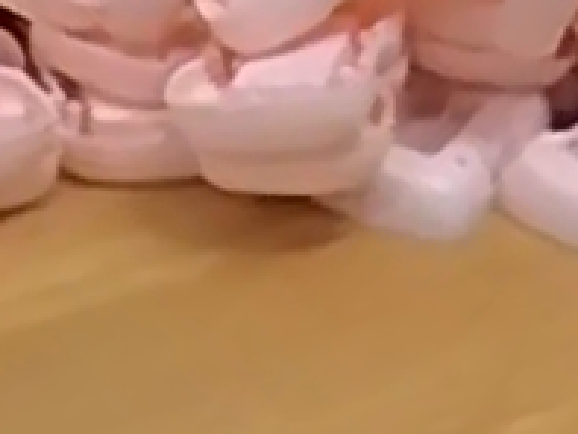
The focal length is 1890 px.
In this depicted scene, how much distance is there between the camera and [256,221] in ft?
1.794

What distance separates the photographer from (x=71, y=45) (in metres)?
0.567

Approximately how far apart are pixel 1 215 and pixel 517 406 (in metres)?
0.160

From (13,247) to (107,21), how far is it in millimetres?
79

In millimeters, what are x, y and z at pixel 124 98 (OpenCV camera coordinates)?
(-49, -36, 563)

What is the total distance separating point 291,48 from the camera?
0.533 m

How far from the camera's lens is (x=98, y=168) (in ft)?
1.833

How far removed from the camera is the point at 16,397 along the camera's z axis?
1.530 ft

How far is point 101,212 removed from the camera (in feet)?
1.781

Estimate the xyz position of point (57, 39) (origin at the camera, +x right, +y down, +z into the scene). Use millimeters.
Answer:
(-70, -54, 571)

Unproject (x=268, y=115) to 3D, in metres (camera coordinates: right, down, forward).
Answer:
(-0.006, -0.028, 0.514)

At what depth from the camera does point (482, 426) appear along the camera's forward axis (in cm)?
47.5

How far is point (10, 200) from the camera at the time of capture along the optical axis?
532mm

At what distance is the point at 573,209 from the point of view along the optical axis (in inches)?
21.77

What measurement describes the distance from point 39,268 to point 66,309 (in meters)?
0.022
